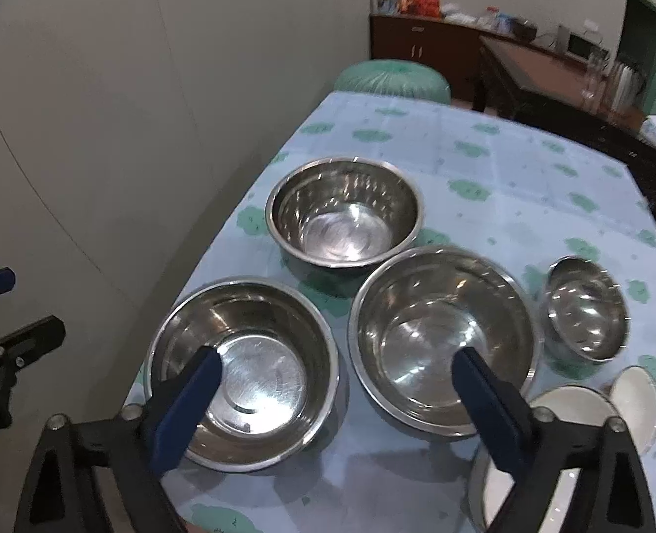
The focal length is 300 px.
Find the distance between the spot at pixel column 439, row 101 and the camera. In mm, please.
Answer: 1111
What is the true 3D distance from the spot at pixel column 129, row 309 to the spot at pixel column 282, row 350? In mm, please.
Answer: 430
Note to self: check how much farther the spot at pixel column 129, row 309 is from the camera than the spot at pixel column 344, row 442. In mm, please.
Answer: 273
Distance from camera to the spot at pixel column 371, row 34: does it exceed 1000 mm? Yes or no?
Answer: yes
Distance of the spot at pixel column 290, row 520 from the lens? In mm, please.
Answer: 199
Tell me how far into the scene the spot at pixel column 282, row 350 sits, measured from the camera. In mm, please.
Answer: 295
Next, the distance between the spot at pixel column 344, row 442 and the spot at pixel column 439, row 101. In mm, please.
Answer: 1319
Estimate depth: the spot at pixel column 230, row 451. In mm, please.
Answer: 216
